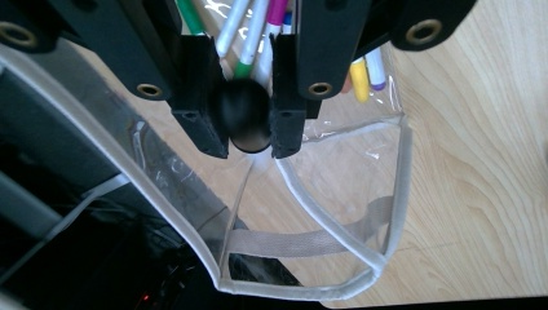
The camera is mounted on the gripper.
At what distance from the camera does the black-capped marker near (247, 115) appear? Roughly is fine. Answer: 90 mm
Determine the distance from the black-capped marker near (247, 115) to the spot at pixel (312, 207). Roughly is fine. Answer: 86 mm
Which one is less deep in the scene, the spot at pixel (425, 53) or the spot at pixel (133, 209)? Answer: the spot at pixel (425, 53)
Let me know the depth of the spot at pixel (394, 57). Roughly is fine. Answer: 285 mm
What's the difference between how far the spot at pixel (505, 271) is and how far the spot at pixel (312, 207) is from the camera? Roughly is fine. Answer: 263 mm
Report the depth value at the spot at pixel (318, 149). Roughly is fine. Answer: 376 mm
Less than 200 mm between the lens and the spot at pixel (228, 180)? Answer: no
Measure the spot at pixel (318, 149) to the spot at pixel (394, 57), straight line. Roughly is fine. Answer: 144 mm
